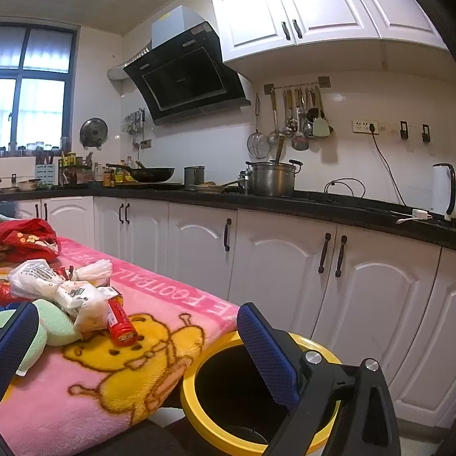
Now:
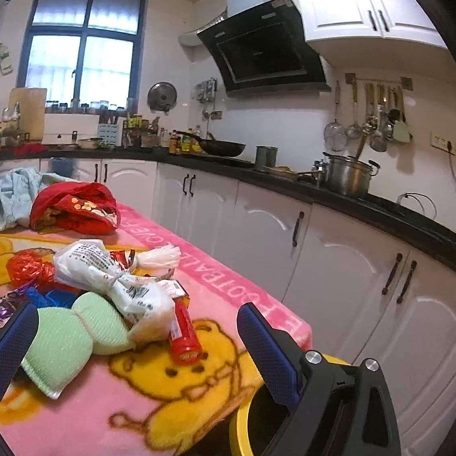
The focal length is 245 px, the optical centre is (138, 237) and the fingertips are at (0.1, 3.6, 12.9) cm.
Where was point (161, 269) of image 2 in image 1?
[97, 279]
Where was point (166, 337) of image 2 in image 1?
[106, 326]
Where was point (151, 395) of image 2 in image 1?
[100, 369]
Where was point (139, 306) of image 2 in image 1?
[78, 300]
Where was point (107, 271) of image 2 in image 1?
[51, 280]
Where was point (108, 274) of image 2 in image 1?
[52, 282]
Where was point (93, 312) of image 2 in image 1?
[44, 312]
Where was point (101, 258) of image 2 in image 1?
[45, 271]
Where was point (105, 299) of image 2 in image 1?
[53, 303]
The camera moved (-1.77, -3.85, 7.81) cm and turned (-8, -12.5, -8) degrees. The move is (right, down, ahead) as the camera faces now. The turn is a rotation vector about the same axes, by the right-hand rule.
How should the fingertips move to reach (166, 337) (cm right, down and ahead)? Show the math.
Same point in image 1: (106, 326)
Lens distortion: small
Without the rotation = (106, 326) rotated by (8, 12.5, 8) degrees = (151, 287)
Parallax in y = 287 - 337 = -50 px
Pixels from centre = 287 - 237 = 50 px
Depth = (focal length * move down - pixels from centre * move ahead) / parallax = (245 * (-3.85) - 50 * 7.81) / (-50) = (-943.25 - 390.5) / (-50) = -1333.75 / (-50) = 26.7 cm
Right of the camera: about 3.3 cm
Down from the camera: about 11.6 cm
Offset = (right, down, depth) - fingertips = (3.3, 11.6, 26.7) - (0.1, 3.6, 12.9) = (3.2, 8.0, 13.8) cm
Between the fingers? no
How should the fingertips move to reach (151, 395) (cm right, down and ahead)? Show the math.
Same point in image 1: (100, 369)
Lens distortion: too large to triangulate
Depth: about 19.9 cm
Right of the camera: about 1.3 cm
Down from the camera: about 15.2 cm
Offset = (right, down, depth) - fingertips = (1.3, 15.2, 19.9) - (0.1, 3.6, 12.9) = (1.2, 11.6, 7.0) cm
Between the fingers? no
